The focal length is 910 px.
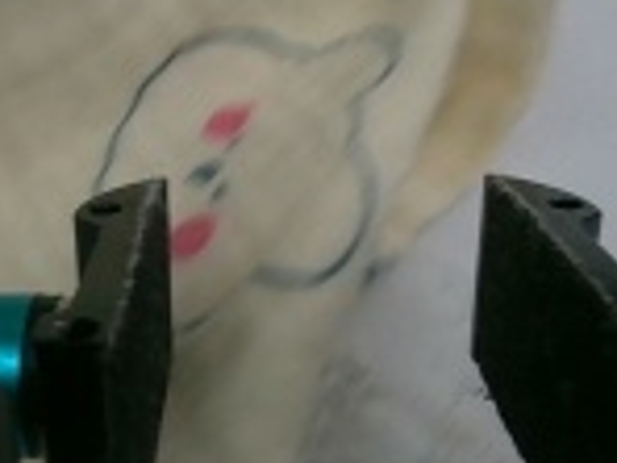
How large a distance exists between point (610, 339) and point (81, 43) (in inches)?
3.46

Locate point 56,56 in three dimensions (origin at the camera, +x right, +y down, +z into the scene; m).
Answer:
(-0.037, -0.026, 0.130)

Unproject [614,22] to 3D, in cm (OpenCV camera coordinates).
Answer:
(5.7, -3.9, 17.5)

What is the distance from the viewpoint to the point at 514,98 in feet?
0.507

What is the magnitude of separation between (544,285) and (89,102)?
0.238ft

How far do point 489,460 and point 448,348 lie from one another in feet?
0.056

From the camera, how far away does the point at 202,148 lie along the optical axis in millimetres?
122

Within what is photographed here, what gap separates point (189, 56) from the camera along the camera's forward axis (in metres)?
0.135

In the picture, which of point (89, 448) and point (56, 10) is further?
point (56, 10)

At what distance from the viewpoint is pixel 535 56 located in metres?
0.161

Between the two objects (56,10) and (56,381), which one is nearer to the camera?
(56,381)

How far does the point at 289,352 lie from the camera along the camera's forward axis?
0.107 m

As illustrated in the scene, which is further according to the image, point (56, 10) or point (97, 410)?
point (56, 10)

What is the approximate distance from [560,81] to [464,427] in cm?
6.9

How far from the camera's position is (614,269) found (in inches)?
3.25

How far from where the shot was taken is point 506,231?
98mm

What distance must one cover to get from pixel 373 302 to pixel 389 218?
1.3 centimetres

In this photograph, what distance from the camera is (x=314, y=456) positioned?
119mm

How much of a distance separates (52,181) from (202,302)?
0.098 feet

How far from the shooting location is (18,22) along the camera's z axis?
12.7 cm

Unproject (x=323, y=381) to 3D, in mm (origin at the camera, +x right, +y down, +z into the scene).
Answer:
(2, 20, 122)
